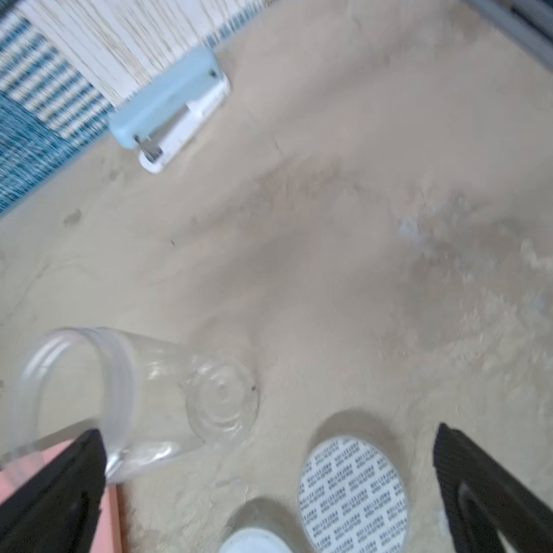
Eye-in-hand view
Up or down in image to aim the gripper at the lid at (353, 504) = down
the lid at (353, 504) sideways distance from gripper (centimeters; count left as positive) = -4.0
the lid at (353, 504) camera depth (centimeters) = 16.9
